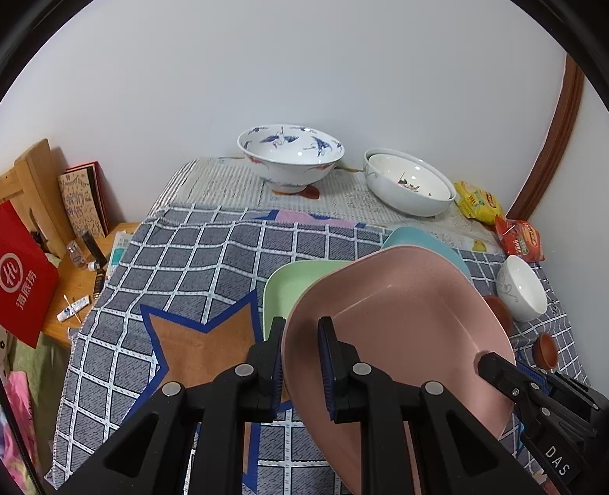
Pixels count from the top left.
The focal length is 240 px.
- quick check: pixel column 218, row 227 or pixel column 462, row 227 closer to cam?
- pixel column 218, row 227
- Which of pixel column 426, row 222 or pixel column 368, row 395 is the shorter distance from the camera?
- pixel column 368, row 395
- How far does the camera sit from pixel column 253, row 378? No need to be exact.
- 73 mm
